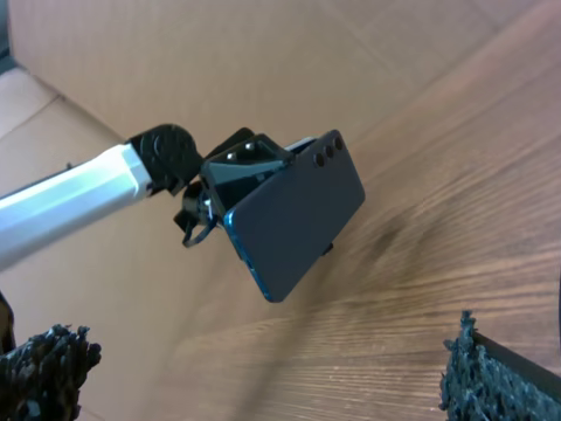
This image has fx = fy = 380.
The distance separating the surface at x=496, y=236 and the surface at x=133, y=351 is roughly 895 mm.
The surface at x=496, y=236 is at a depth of 315 mm.
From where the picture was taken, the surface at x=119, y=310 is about 960 mm away.
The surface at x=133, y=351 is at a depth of 941 mm.
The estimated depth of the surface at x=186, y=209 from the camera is 442 mm.
